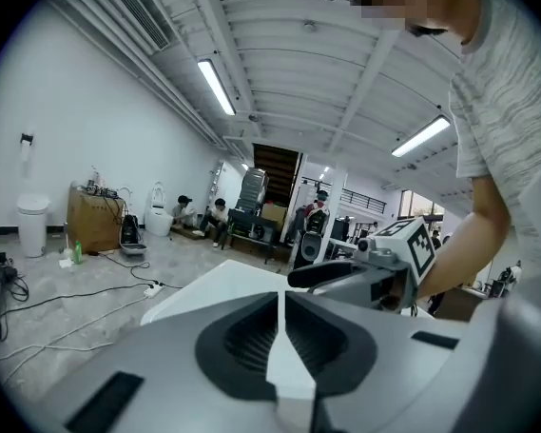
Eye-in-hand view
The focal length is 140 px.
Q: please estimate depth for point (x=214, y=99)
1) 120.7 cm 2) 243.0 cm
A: 2) 243.0 cm
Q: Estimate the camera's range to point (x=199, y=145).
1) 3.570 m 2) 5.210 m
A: 1) 3.570 m
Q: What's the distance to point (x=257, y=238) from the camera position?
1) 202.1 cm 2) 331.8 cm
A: 2) 331.8 cm
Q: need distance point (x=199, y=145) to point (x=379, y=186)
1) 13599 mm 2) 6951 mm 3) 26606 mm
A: 2) 6951 mm
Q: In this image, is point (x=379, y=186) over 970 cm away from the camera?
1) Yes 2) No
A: 2) No
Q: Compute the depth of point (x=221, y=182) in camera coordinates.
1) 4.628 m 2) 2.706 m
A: 1) 4.628 m
